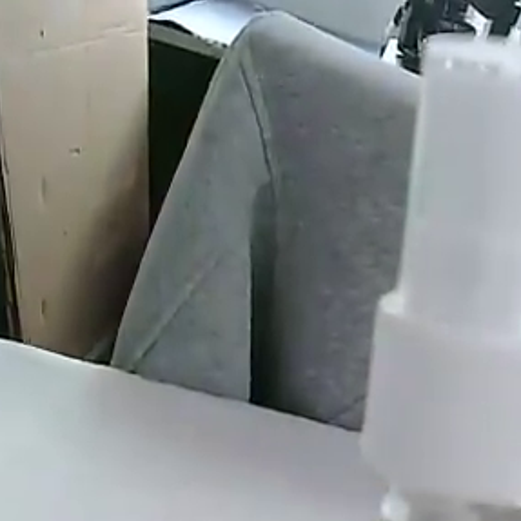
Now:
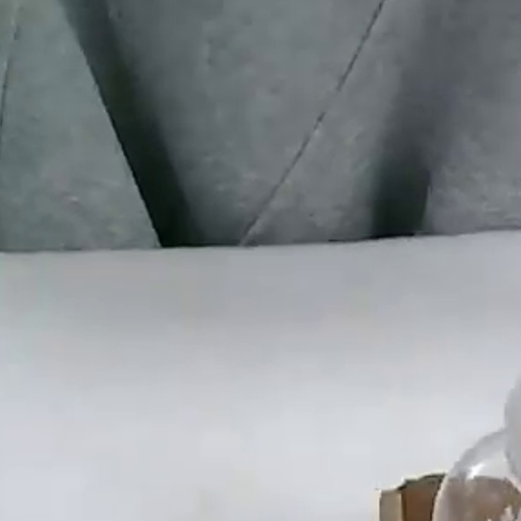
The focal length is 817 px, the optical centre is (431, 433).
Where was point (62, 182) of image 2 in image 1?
[201, 360]
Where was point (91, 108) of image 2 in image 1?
[243, 318]
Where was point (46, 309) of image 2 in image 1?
[164, 441]
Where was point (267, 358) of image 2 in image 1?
[320, 515]
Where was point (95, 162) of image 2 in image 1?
[229, 353]
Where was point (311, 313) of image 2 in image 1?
[356, 493]
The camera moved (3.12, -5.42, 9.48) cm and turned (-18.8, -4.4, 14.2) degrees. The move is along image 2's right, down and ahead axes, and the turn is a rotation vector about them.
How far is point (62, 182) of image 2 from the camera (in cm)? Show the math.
Match in image 1: (201, 360)
Lens distortion: small
Without the rotation = (201, 360) rotated by (18.8, 4.4, -14.2) degrees = (207, 135)
Shift in x = 207 - 62 = 145 px
Pixels from centre = 207 - 431 = -224 px
Depth = (focal length · move right - pixels from centre · move ahead) / shift = (817 · 3.12 - (-224) · 9.48) / 145 = (2549.04 - (-2123.52)) / 145 = 4672.56 / 145 = 32.2 cm
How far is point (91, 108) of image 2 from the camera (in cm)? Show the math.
Match in image 1: (243, 318)
Lens distortion: small
Without the rotation = (243, 318) rotated by (18.8, 4.4, -14.2) degrees = (234, 76)
Shift in x = 234 - 91 = 143 px
Pixels from centre = 234 - 431 = -197 px
Depth = (focal length · move right - pixels from centre · move ahead) / shift = (817 · 3.12 - (-197) · 9.48) / 143 = (2549.04 - (-1867.56)) / 143 = 4416.6 / 143 = 30.9 cm
